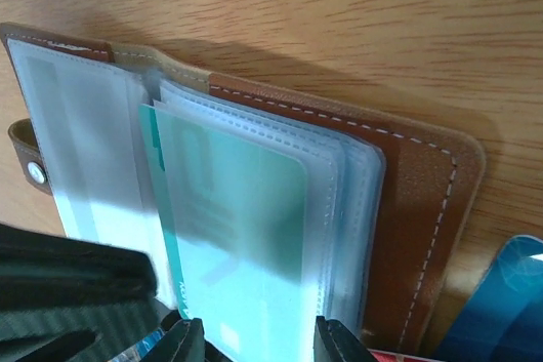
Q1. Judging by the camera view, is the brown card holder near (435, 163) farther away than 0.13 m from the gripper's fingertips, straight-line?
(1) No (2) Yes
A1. 1

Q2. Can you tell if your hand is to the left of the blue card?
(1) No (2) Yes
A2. 2

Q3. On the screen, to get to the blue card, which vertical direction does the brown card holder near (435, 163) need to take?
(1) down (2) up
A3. 1

